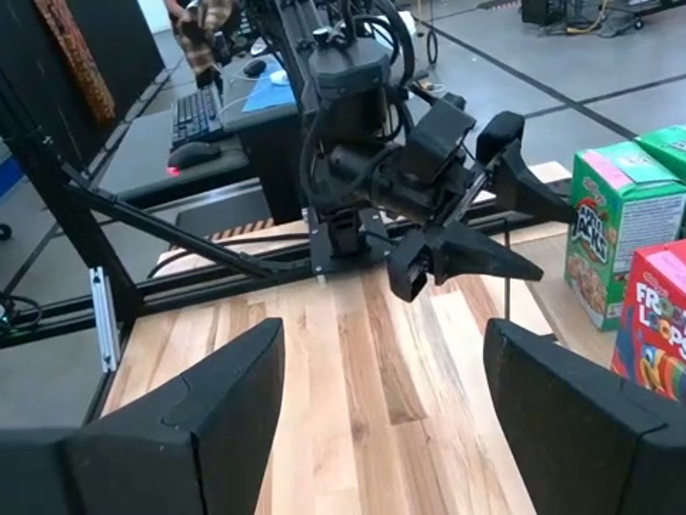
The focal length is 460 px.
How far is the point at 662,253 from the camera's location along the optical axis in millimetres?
236

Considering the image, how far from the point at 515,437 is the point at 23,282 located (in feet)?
10.00

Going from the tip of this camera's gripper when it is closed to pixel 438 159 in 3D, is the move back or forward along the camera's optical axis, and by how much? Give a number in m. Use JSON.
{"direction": "forward", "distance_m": 0.230}

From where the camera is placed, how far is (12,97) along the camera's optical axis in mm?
550

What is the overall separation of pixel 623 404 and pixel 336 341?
1.841 ft

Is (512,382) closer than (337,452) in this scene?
Yes

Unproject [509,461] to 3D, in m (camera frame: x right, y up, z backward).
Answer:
(0.160, -0.196, -0.438)

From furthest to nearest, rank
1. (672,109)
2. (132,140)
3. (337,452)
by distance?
(672,109) > (132,140) > (337,452)

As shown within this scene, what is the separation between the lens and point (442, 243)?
1.139 feet

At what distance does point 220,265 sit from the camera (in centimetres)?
71.2

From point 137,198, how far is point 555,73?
3557 mm

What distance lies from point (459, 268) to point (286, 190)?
0.75 m

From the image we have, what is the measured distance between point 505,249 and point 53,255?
3.01 meters

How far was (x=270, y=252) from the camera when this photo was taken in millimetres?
782

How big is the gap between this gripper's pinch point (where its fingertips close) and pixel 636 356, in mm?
233

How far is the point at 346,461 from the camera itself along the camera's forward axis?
473 mm

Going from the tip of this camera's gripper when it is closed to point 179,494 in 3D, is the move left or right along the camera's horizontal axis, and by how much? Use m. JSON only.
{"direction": "left", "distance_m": 0.031}

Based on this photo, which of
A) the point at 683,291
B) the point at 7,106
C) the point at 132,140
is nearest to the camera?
the point at 683,291

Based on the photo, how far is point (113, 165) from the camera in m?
1.17

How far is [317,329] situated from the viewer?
641mm

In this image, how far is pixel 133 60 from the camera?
3.89 m

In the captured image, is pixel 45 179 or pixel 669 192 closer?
pixel 669 192

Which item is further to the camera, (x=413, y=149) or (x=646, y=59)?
(x=646, y=59)

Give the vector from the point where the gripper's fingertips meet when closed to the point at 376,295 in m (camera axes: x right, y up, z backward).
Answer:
(0.038, -0.036, -0.562)

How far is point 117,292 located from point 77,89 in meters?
3.47

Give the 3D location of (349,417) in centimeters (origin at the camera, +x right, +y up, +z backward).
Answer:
(0.7, -17.8, -51.5)

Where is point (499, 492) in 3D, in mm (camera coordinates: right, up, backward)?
(143, -215, -416)
